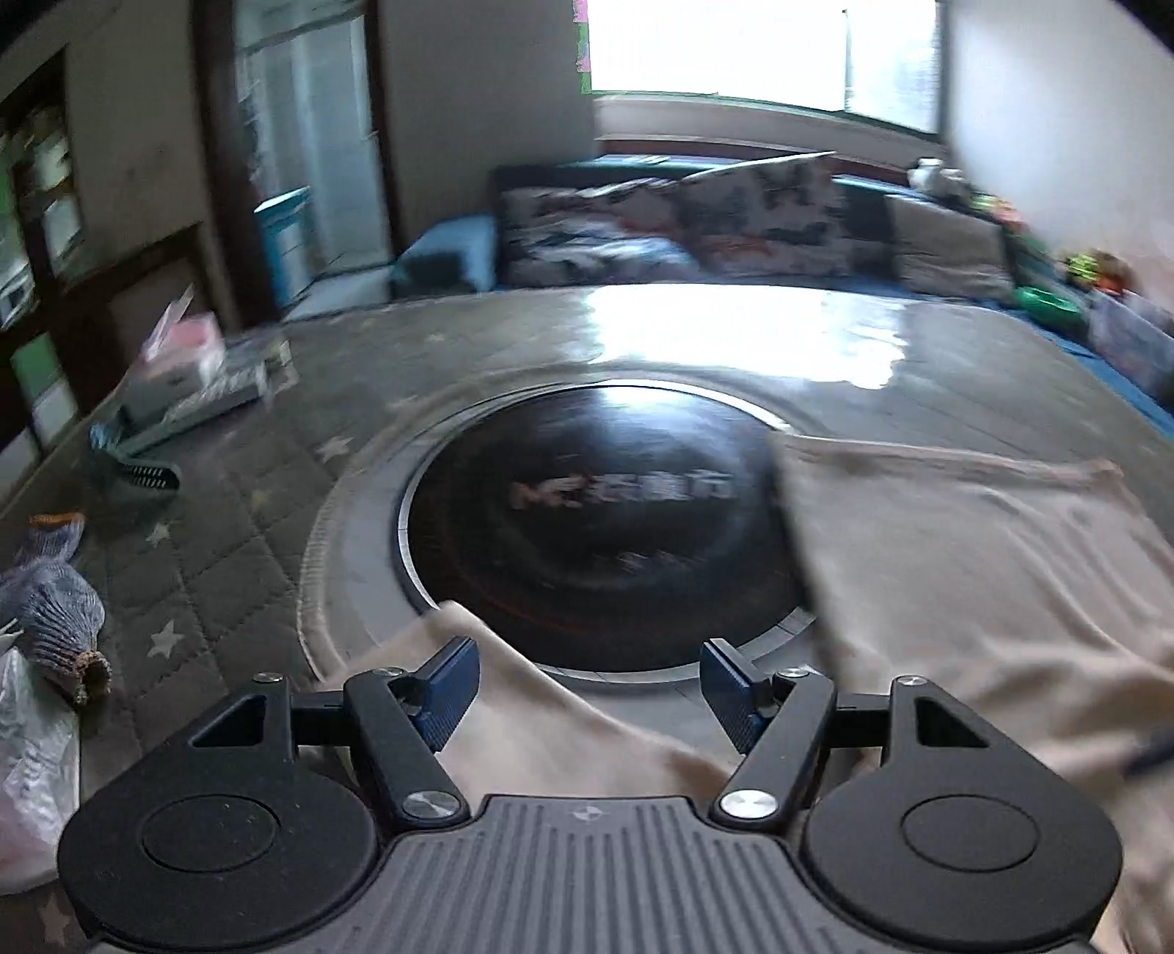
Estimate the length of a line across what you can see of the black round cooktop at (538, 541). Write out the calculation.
Real span ≈ 17.9 cm
Opposite edges: (410, 564), (774, 499)
Span in pixels = √((774 − 410)² + (564 − 499)²) = 370 px
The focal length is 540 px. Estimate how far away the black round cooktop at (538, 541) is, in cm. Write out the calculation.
Distance = focal length × real span / span in pixels = 540 × 17.9 / 370 = 26.1 cm
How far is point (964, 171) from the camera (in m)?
1.967
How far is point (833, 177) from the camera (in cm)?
165.3
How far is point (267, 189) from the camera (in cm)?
290.0
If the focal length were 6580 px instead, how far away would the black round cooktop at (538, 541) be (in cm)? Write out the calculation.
Distance = focal length × real span / span in pixels = 6580 × 17.9 / 370 = 318.3 cm
